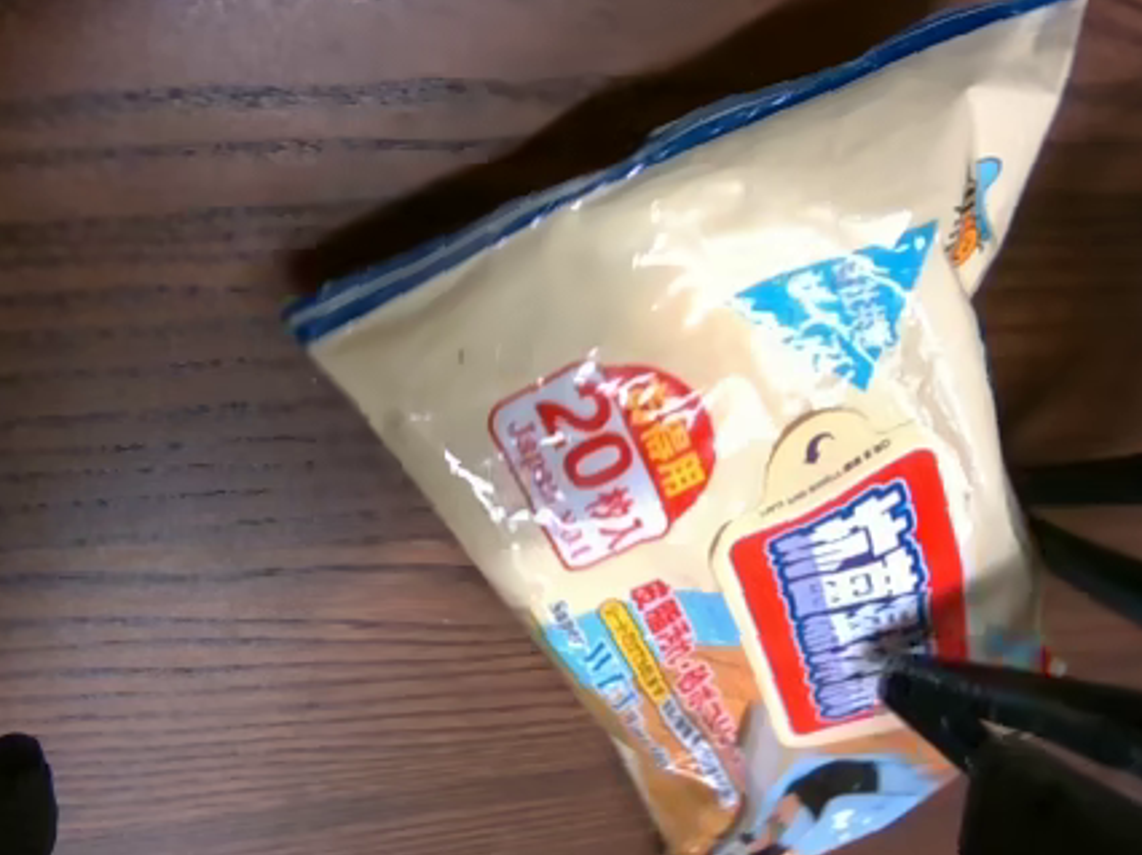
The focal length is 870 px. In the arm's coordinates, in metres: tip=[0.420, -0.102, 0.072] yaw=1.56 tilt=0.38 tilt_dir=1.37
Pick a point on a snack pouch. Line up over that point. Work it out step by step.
Snack pouch: pixel (663, 376)
Spot straight below the gripper: (325, 454)
Gap right in the picture ≈ 0.050 m
Gap up in the picture ≈ 0.021 m
Picture right, in the arm's axes = (cos(yaw), sin(yaw)) = (cos(1.56), sin(1.56)) = (0.011, 1.000)
Picture up, in the arm's axes = (-sin(yaw), cos(yaw)) = (-1.000, 0.011)
Move = gap right × picture right + gap up × picture up = 0.050 × (0.011, 1.000) + 0.021 × (-1.000, 0.011) = (-0.020, 0.050) m
New position = tip + move = (0.420, -0.102) + (-0.020, 0.050) = (0.400, -0.052) m
Distance to move = √((-0.020)² + 0.050²) = 0.054 m
Lined up to begin with (within 0.02 m)? 0.054 ≥ 0.02, so no
